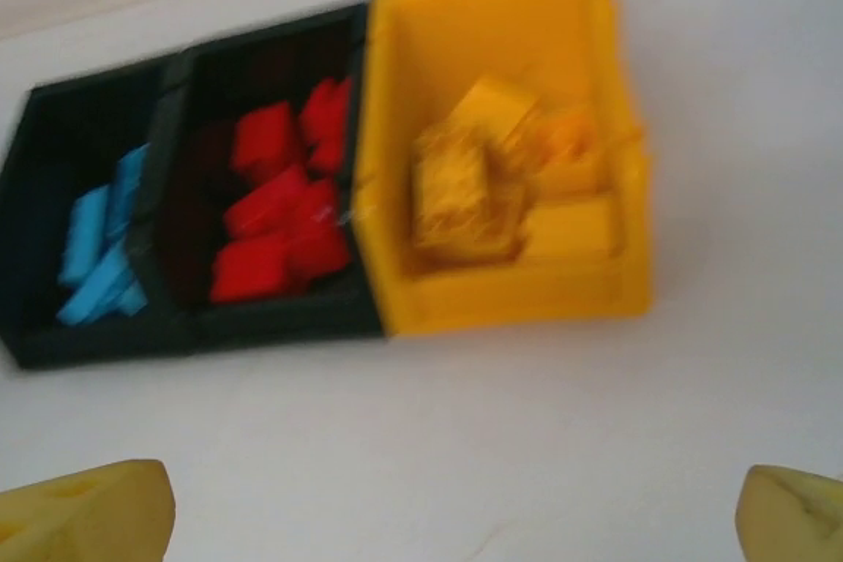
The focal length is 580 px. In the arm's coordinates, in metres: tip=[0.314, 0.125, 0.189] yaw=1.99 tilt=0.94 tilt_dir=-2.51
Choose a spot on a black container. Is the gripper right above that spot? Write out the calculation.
Black container: at (240, 73)
Where the gripper would land: (570, 535)
Error right in the image ≈ -0.169 m
Error up in the image ≈ 0.256 m
Image right, in the arm's axes = (cos(yaw), sin(yaw)) = (cos(1.99), sin(1.99)) = (-0.407, 0.913)
Image up, in the arm's axes = (-sin(yaw), cos(yaw)) = (-0.913, -0.407)
Move = error right * image right + error up * image up = -0.169 * (-0.407, 0.913) + 0.256 * (-0.913, -0.407) = (-0.165, -0.258) m
Goal = tip + move = (0.314, 0.125) + (-0.165, -0.258) = (0.149, -0.133) m
Distance to move = sqrt((-0.165)^2 + (-0.258)^2) = 0.306 m
Lined up (within 0.02 m)? 0.306 >= 0.02, so no
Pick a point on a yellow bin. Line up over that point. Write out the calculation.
Yellow bin: at (530, 24)
Where the gripper would land: (570, 535)
Error right in the image ≈ 0.006 m, ignoring height (the point only appears left of the landing spot because of the viewpoint)
Error up in the image ≈ 0.254 m
Image right, in the arm's axes = (cos(yaw), sin(yaw)) = (cos(1.99), sin(1.99)) = (-0.407, 0.913)
Image up, in the arm's axes = (-sin(yaw), cos(yaw)) = (-0.913, -0.407)
Move = error right * image right + error up * image up = 0.006 * (-0.407, 0.913) + 0.254 * (-0.913, -0.407) = (-0.234, -0.098) m
Goal = tip + move = (0.314, 0.125) + (-0.234, -0.098) = (0.080, 0.027) m
Distance to move = sqrt((-0.234)^2 + (-0.098)^2) = 0.254 m
Already lined up (within 0.02 m)? 0.254 >= 0.02, so no
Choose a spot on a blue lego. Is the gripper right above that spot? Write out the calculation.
Blue lego: at (85, 234)
Where the gripper would land: (570, 535)
Error right in the image ≈ -0.285 m
Error up in the image ≈ 0.176 m
Image right, in the arm's axes = (cos(yaw), sin(yaw)) = (cos(1.99), sin(1.99)) = (-0.407, 0.913)
Image up, in the arm's axes = (-sin(yaw), cos(yaw)) = (-0.913, -0.407)
Move = error right * image right + error up * image up = -0.285 * (-0.407, 0.913) + 0.176 * (-0.913, -0.407) = (-0.045, -0.332) m
Goal = tip + move = (0.314, 0.125) + (-0.045, -0.332) = (0.269, -0.207) m
Distance to move = sqrt((-0.045)^2 + (-0.332)^2) = 0.335 m
Lined up (within 0.02 m)? 0.335 >= 0.02, so no
